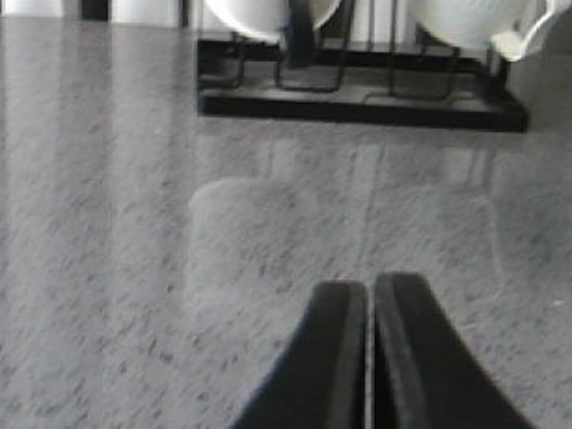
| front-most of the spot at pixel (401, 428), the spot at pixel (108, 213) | spot at pixel (401, 428) |
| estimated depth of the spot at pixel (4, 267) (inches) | 16 |
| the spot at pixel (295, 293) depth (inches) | 16 |
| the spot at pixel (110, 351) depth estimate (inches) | 14 |
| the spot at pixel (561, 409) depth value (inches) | 13 |
